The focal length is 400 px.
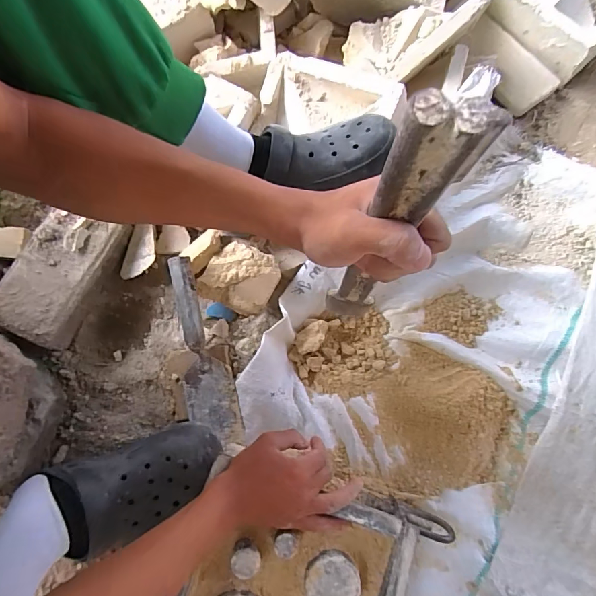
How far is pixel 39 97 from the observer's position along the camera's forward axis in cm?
29.0

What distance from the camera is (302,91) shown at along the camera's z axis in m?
0.579

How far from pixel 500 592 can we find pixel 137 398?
0.538 metres

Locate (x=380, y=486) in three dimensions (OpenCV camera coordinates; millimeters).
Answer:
(114, 260, 551)

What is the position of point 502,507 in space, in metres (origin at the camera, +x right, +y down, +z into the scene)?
(0.278, 0.285, 0.542)

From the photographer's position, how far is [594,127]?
0.707 metres

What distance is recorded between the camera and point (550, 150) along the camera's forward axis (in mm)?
686

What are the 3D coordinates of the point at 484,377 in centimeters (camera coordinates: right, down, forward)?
(26.6, 11.3, 56.7)

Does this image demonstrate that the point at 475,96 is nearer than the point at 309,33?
Yes

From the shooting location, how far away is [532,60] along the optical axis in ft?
2.309

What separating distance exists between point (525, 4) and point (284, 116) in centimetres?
46.4

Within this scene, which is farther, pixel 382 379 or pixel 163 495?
pixel 382 379

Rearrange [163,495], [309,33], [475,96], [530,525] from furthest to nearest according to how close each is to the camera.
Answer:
[309,33] > [475,96] > [530,525] > [163,495]

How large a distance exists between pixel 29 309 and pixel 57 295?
0.039 meters

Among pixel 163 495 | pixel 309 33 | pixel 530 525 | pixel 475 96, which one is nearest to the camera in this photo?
pixel 163 495

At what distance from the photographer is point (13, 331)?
1.735 feet

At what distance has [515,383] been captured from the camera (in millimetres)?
568

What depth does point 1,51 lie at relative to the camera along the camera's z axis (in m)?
0.266

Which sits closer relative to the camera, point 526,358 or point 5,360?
point 5,360

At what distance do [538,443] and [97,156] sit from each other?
2.079 feet

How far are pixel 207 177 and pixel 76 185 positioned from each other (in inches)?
4.08

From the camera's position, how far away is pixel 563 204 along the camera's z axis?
25.86 inches

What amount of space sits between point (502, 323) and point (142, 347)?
550 millimetres
